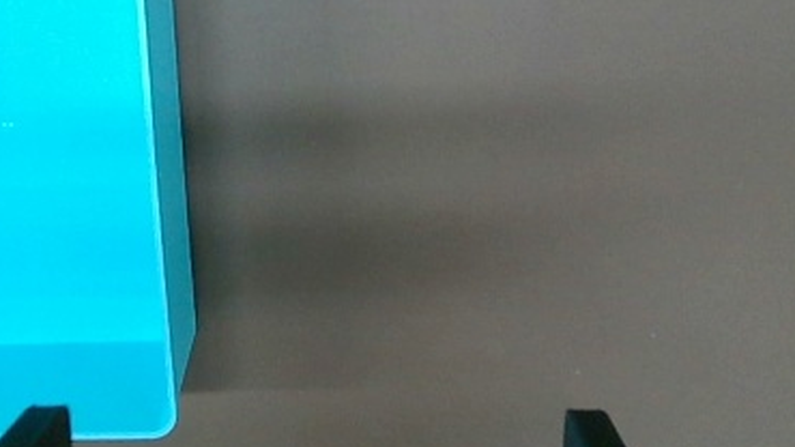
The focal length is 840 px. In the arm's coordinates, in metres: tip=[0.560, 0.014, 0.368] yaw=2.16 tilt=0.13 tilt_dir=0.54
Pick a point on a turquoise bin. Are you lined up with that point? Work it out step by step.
Turquoise bin: at (155, 121)
Going straight down, the gripper lands at: (361, 79)
Error right in the image ≈ -0.107 m
Error up in the image ≈ -0.005 m
Image right, in the arm's axes = (cos(yaw), sin(yaw)) = (cos(2.16), sin(2.16)) = (-0.556, 0.831)
Image up, in the arm's axes = (-sin(yaw), cos(yaw)) = (-0.831, -0.556)
Move = error right × image right + error up × image up = -0.107 × (-0.556, 0.831) + (-0.005) × (-0.831, -0.556) = (0.064, -0.086) m
Target = tip + move = (0.560, 0.014) + (0.064, -0.086) = (0.624, -0.072) m
Length of the move = √(0.064² + (-0.086)²) = 0.107 m
Lined up (within 0.02 m)? 0.107 ≥ 0.02, so no
